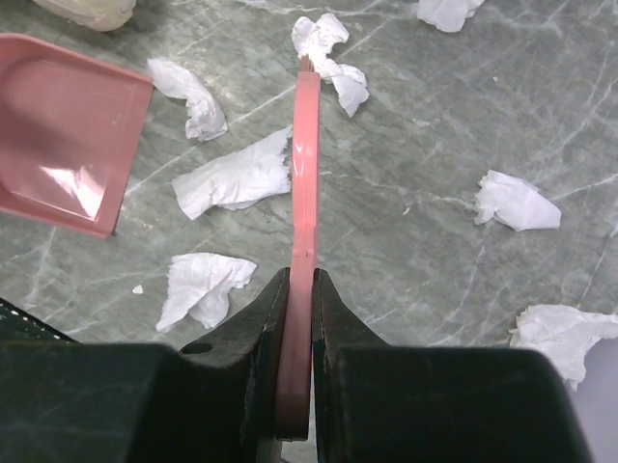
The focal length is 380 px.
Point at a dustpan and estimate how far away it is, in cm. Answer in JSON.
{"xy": [73, 110], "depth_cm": 32.5}
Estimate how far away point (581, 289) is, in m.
0.40
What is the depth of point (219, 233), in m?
0.35
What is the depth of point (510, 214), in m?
0.37
